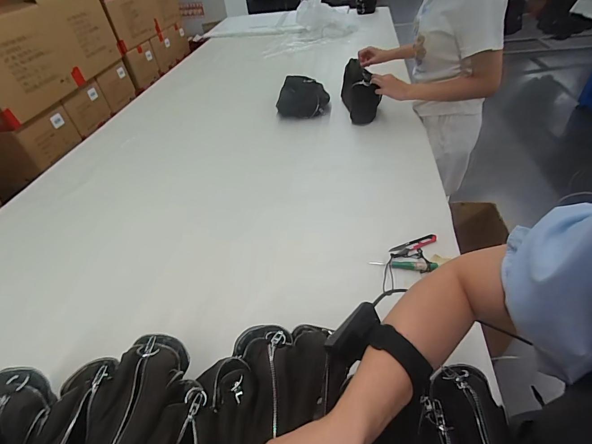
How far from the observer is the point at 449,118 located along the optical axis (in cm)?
106.6

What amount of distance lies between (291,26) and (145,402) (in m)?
2.71

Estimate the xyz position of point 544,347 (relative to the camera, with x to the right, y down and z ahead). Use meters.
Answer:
(0.193, 0.097, 0.254)

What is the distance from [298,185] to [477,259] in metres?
0.62

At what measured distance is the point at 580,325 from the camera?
23.2 cm

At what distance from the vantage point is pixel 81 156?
110.5cm

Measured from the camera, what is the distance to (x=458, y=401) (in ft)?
1.14

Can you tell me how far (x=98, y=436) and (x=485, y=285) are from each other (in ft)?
1.46

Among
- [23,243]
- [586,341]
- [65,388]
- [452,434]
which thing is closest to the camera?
[586,341]

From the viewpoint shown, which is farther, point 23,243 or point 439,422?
point 23,243

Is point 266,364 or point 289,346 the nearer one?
point 266,364

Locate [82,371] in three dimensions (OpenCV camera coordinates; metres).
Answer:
(-0.283, 0.198, 0.435)

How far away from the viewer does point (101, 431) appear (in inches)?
14.21

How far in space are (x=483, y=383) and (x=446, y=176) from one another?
998mm

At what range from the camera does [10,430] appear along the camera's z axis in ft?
1.32

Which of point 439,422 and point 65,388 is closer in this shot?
point 439,422

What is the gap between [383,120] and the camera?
118.3 centimetres

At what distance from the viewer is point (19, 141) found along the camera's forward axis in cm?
170.5

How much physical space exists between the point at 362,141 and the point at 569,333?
36.70 inches

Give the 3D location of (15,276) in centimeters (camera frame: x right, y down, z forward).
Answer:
(-63.8, 12.4, 74.4)

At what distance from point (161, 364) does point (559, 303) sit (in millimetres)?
434

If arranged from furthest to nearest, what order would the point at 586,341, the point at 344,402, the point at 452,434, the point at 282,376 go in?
1. the point at 282,376
2. the point at 452,434
3. the point at 344,402
4. the point at 586,341

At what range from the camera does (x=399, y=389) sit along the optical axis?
293mm
